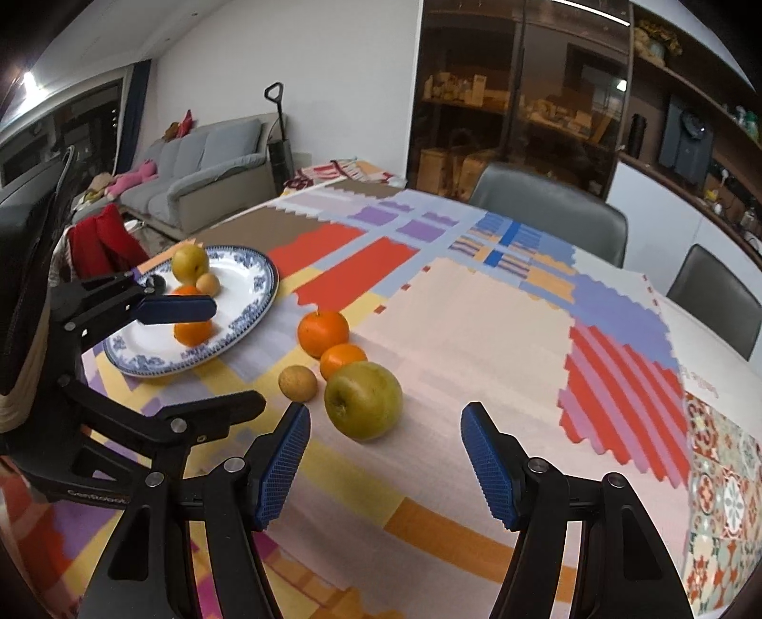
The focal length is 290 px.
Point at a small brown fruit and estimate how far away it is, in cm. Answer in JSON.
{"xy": [298, 382], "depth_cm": 18.9}
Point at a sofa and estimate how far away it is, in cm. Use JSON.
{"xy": [200, 176], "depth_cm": 135.0}
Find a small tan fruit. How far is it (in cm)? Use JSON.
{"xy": [208, 284], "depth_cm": 26.6}
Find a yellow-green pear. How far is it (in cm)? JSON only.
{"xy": [363, 400], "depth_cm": 16.0}
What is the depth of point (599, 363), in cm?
25.0
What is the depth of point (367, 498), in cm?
15.5
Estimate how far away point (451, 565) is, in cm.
12.4
